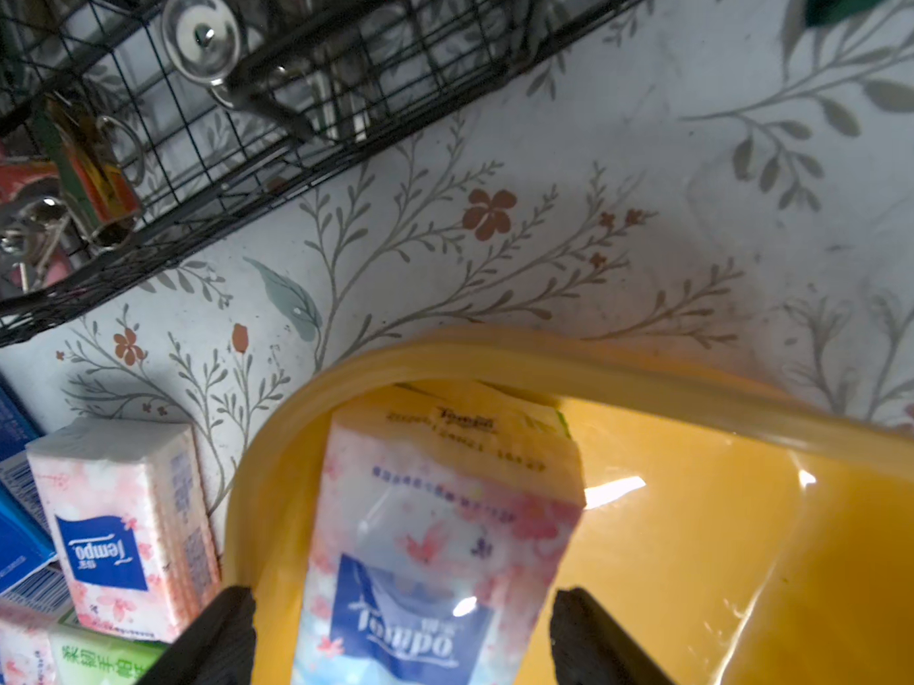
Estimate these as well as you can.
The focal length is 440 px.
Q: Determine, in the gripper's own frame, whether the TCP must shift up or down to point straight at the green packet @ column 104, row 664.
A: Down.
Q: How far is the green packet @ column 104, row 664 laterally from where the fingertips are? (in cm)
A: 12.5 cm to the left.
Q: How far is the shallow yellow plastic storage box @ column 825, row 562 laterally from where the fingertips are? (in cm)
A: 12.0 cm to the right.
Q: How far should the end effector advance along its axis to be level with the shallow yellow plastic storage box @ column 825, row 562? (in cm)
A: 2.9 cm.
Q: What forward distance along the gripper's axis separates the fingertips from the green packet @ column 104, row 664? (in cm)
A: 4.6 cm.
